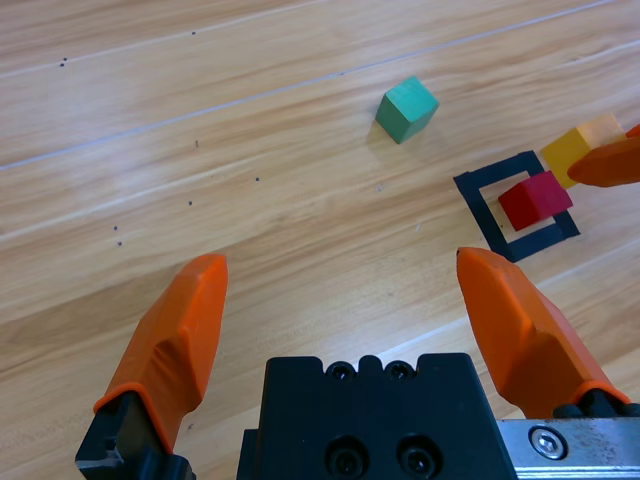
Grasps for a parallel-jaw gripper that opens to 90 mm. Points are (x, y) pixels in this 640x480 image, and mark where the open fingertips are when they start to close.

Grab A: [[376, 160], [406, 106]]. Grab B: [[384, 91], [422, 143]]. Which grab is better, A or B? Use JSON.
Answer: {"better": "B", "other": "finger_hits_object"}

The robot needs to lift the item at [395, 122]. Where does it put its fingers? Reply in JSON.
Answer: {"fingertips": [[377, 86], [428, 149]]}

